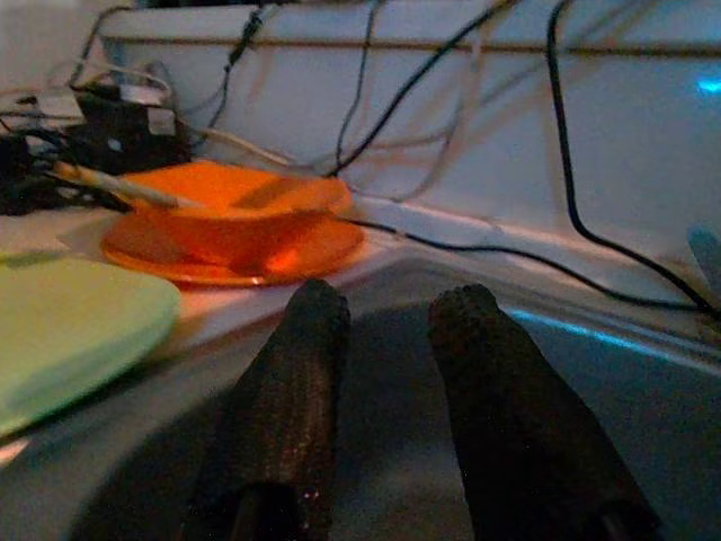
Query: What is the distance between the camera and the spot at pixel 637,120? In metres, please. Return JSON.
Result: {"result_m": 0.367}
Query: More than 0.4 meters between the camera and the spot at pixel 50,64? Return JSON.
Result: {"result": true}
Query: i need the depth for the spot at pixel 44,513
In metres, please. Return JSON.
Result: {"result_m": 0.151}
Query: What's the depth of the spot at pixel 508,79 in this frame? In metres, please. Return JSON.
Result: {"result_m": 0.416}
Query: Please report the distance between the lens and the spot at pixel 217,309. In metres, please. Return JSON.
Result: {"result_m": 0.315}
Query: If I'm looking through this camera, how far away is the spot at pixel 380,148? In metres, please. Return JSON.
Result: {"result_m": 0.513}
